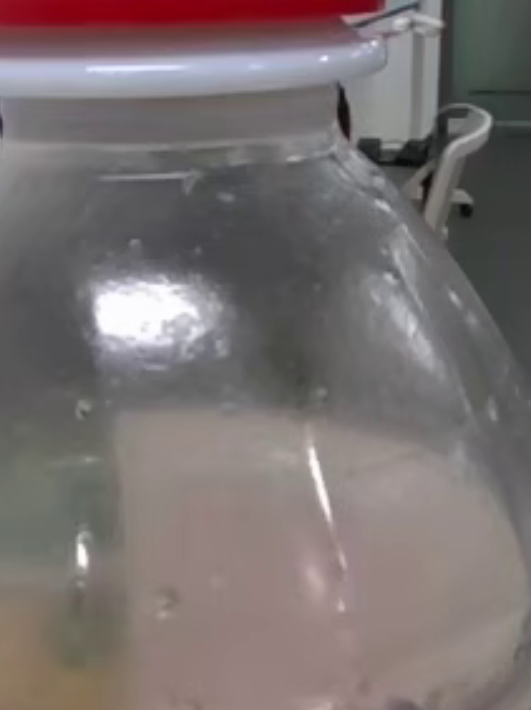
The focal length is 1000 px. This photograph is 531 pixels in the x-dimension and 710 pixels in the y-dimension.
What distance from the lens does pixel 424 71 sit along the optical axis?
4.840 meters

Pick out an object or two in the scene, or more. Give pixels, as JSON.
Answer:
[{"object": "PET bottle", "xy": [195, 529]}]

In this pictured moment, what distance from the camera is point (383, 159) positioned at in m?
2.740

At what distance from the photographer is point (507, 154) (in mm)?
6064

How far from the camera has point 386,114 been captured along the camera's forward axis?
4.396 metres

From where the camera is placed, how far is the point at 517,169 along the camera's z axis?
224.68 inches
